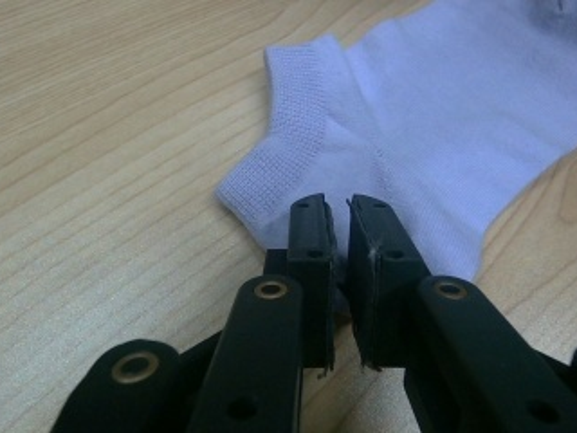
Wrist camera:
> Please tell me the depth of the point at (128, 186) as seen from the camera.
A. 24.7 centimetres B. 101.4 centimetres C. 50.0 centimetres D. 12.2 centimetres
D.
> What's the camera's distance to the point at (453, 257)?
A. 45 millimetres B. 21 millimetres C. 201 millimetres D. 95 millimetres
D.
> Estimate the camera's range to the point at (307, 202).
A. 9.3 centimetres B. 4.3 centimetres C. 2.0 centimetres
A.
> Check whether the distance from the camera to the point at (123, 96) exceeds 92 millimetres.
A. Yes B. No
A.
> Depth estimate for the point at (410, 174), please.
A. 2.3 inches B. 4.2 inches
B.
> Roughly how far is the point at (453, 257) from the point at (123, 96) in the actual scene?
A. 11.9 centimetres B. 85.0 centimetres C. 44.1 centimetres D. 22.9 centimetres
A.
